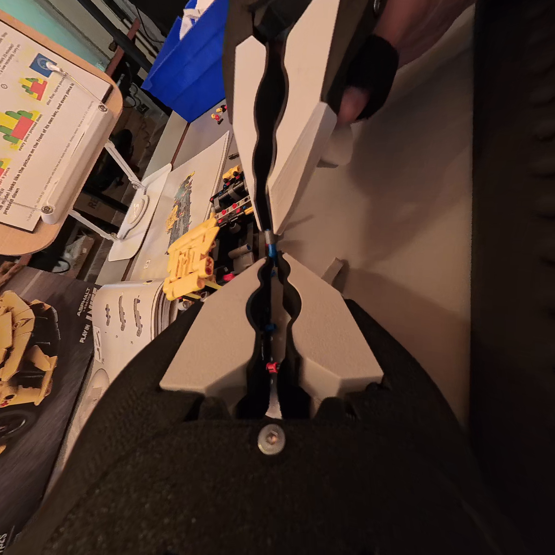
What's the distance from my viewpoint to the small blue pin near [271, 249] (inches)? Looks like 5.4 in.
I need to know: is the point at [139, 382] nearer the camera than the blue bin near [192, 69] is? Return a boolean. True
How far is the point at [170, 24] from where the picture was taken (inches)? The camera is 38.3 in from the point at [170, 24].
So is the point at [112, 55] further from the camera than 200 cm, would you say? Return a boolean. True
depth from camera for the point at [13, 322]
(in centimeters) It's about 33.3 cm away.
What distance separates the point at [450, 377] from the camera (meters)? 0.118 m.
